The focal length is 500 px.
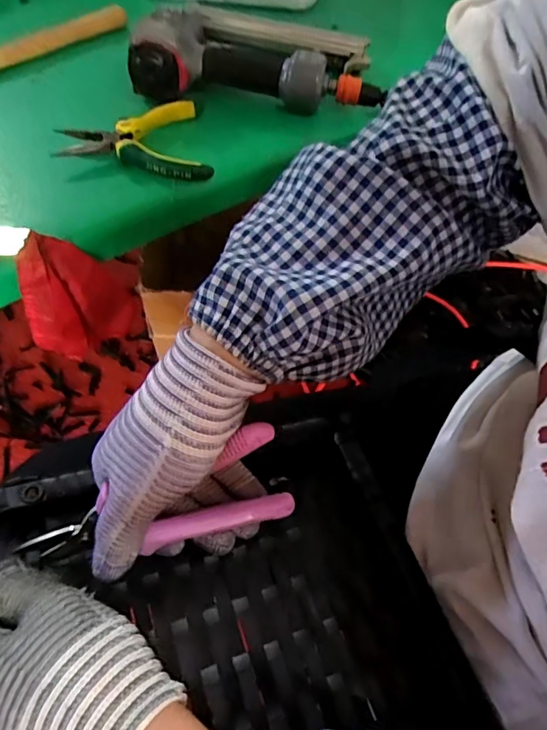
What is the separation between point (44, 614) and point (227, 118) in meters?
0.47

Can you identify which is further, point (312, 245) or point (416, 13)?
point (416, 13)

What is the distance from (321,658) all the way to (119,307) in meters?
0.37

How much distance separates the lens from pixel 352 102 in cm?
51.2

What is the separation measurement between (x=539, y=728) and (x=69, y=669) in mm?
234

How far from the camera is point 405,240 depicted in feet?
0.77

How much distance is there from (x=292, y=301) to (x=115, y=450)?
0.367ft

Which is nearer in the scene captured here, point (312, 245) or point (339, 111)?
point (312, 245)

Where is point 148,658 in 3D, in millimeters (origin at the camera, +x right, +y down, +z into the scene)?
(-52, 123, 209)

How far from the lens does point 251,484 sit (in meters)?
0.32

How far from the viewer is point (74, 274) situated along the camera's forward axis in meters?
0.44

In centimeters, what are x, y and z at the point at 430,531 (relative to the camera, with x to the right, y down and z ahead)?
(9.9, 10.5, 31.8)

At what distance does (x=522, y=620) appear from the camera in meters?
0.26

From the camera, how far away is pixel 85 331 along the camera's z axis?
1.603 feet

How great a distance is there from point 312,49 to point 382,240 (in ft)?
1.40

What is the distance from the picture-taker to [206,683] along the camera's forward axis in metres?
0.27

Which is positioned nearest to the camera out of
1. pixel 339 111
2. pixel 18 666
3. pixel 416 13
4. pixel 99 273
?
pixel 18 666

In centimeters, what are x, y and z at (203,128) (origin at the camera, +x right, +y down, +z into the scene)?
(-7.2, -24.1, 51.2)

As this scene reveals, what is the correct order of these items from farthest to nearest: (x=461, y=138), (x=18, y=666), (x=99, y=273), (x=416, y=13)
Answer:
(x=416, y=13) > (x=99, y=273) > (x=461, y=138) > (x=18, y=666)

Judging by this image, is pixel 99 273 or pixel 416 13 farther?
pixel 416 13

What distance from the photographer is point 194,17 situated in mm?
528

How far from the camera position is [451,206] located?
9.86 inches

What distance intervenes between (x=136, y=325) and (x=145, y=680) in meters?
0.78
